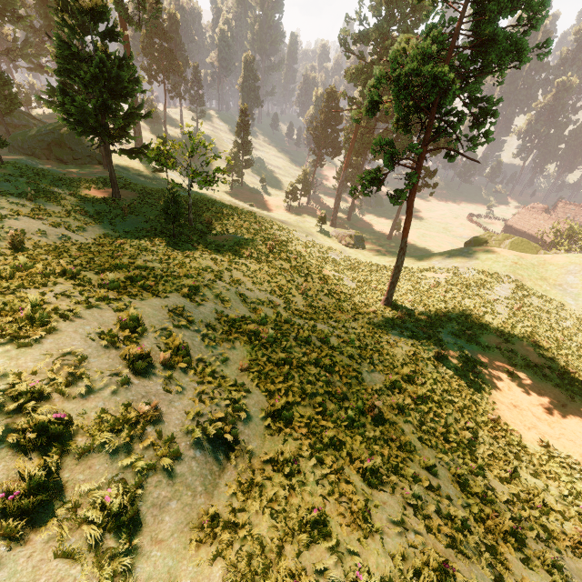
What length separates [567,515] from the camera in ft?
30.0

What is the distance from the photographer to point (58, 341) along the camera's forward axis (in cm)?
626

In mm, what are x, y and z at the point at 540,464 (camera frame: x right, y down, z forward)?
(9610, 6669, 11203)

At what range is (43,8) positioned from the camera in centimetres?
5131

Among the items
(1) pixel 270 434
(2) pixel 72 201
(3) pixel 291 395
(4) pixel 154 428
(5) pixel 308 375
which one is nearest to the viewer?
(4) pixel 154 428

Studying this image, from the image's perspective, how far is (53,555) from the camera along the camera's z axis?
3.79 m

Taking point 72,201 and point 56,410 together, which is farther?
point 72,201

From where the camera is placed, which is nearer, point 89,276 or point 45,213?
point 89,276

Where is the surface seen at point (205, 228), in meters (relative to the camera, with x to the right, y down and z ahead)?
(-7.51, -5.50, 25.70)

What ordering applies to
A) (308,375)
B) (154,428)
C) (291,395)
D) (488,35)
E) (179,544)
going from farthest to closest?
(488,35), (308,375), (291,395), (154,428), (179,544)

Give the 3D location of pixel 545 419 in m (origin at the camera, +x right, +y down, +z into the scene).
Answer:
(11.78, 5.96, 13.48)

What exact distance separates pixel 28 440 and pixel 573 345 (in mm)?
30460

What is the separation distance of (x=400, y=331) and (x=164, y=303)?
14097 millimetres

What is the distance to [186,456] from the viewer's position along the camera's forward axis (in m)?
5.54

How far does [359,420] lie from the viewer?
916 cm

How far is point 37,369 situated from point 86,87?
24087mm

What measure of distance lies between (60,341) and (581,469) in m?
17.9

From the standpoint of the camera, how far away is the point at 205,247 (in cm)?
2108

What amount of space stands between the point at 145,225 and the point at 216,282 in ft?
37.7

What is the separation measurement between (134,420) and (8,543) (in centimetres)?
203

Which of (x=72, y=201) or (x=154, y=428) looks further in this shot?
(x=72, y=201)

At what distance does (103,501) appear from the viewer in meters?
4.41

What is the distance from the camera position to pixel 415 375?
1364 cm
